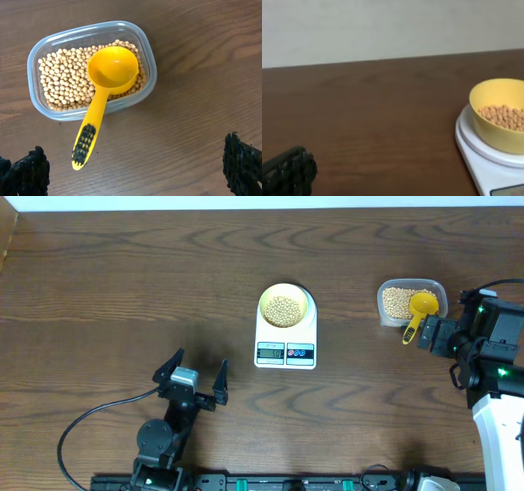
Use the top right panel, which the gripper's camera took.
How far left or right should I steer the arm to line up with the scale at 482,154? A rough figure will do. Right by 7 cm.
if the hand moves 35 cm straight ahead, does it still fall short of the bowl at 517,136 No.
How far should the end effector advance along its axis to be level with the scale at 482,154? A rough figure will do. 16 cm.
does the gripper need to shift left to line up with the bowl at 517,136 No.
